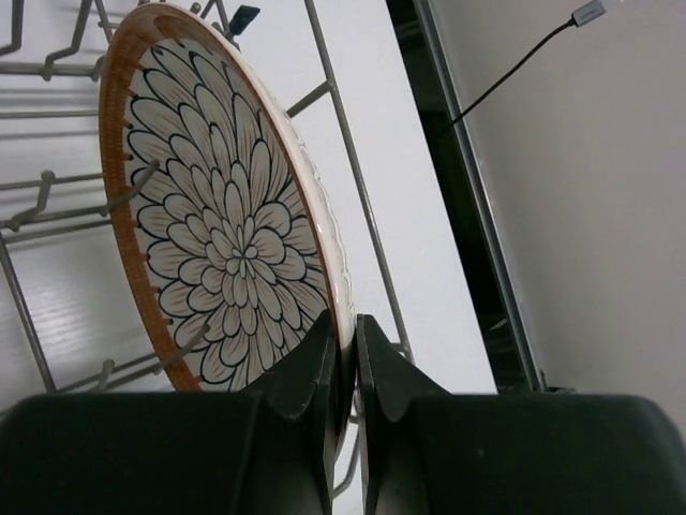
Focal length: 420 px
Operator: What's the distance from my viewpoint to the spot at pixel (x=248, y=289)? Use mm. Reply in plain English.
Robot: The scene depth at the spot at pixel (x=248, y=289) is 201 mm.
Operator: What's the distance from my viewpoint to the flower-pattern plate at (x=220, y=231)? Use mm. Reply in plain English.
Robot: The scene depth at the flower-pattern plate at (x=220, y=231) is 203 mm.
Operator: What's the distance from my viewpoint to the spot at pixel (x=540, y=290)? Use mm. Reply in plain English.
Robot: The scene depth at the spot at pixel (x=540, y=290) is 693 mm.
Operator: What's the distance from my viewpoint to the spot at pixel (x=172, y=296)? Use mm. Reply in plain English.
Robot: The scene depth at the spot at pixel (x=172, y=296) is 237 mm.
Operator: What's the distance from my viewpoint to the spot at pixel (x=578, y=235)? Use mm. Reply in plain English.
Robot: The scene depth at the spot at pixel (x=578, y=235) is 631 mm.
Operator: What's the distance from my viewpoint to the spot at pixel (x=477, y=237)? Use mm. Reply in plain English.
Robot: The scene depth at the spot at pixel (x=477, y=237) is 740 mm.
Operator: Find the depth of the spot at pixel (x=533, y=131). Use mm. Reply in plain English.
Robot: From the lens, the spot at pixel (x=533, y=131) is about 640 mm away.
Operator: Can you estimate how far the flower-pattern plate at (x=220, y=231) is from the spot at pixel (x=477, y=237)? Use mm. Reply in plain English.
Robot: The spot at pixel (x=477, y=237) and the flower-pattern plate at (x=220, y=231) are 609 mm apart.
